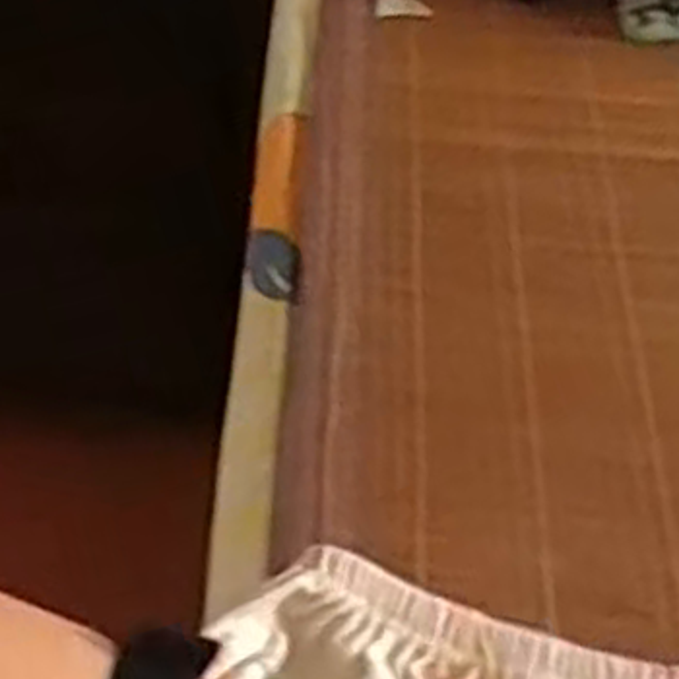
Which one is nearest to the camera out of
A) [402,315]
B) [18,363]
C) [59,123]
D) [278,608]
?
[278,608]

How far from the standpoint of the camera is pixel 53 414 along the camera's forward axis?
1.20 m

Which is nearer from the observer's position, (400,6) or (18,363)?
(400,6)

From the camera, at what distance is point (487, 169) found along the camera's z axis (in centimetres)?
72.3

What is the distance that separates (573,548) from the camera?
550 millimetres

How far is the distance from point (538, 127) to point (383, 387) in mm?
222

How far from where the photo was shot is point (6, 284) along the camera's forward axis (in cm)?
109.8

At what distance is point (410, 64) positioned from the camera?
79.3cm

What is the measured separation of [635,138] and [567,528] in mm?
276

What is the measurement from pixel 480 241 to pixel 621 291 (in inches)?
2.83

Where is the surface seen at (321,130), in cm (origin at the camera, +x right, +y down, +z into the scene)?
(-1.0, -11.2, 73.7)

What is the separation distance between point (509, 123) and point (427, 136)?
0.05 metres

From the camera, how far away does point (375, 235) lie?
672mm

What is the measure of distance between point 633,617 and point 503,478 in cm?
7.7

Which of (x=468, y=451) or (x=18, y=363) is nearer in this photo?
(x=468, y=451)

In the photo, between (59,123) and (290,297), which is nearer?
(290,297)

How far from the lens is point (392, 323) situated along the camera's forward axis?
63.7cm

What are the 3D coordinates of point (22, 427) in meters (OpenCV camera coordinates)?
(-0.280, 0.078, 1.210)

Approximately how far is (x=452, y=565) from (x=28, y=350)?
0.69m

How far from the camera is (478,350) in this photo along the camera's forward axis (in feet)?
2.05

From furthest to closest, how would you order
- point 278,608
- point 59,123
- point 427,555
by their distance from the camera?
1. point 59,123
2. point 427,555
3. point 278,608

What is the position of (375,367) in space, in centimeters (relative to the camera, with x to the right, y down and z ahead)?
(1.6, 1.2, 61.3)

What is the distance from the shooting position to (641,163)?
737mm
